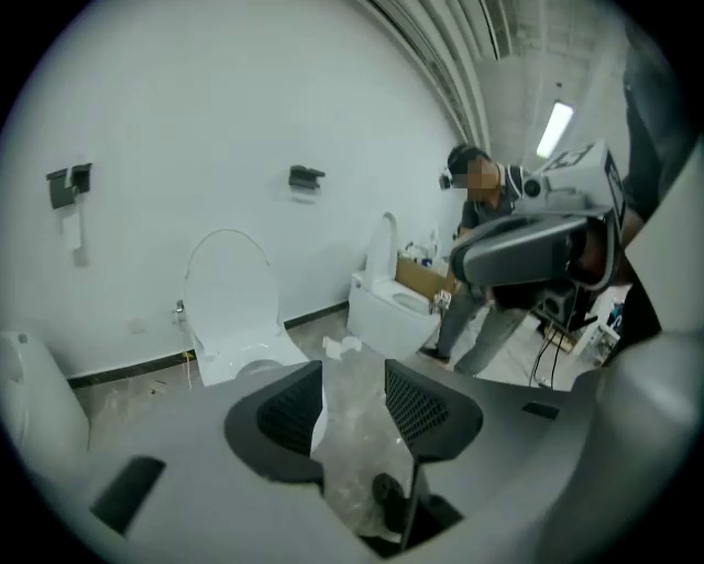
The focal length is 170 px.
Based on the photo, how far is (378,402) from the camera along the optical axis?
849 millimetres

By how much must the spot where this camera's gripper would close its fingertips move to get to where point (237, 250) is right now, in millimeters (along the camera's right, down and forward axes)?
(-417, -160, 407)

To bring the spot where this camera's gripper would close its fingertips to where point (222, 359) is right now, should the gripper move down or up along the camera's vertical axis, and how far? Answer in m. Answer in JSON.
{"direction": "down", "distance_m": 0.223}

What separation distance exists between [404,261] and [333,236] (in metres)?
0.620

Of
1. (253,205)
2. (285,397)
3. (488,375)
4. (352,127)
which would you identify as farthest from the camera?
(488,375)

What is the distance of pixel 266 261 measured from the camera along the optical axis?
0.609 metres

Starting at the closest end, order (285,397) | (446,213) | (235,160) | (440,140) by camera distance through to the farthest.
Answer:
(285,397), (235,160), (440,140), (446,213)

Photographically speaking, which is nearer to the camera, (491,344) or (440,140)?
(491,344)

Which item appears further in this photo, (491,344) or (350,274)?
(350,274)

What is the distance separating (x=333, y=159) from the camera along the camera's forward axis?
2.936 feet

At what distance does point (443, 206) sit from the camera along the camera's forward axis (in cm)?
243.7

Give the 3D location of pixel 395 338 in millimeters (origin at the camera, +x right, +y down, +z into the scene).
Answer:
(301, 406, 1101)

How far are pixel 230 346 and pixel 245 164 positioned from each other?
79.1 cm

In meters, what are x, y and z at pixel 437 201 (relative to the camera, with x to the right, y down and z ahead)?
(1.264, -1.183, 2.176)

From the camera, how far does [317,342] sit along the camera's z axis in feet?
3.904

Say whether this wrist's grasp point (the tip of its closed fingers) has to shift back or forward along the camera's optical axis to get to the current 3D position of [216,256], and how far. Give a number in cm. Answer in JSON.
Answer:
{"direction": "forward", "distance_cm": 35.0}

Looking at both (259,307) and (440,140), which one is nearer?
(259,307)

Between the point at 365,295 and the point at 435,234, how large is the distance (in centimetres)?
196.7

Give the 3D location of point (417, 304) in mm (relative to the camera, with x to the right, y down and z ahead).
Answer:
(484, 179, 1179)

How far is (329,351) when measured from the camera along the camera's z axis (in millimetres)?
1133

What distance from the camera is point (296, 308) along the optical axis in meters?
1.212

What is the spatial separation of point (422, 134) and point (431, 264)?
4.597 ft

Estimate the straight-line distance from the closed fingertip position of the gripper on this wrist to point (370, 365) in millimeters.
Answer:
1133

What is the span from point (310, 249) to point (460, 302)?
110.0cm

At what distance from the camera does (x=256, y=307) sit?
2.006 ft

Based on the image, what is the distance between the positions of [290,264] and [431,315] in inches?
38.41

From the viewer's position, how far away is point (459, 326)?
106.3cm
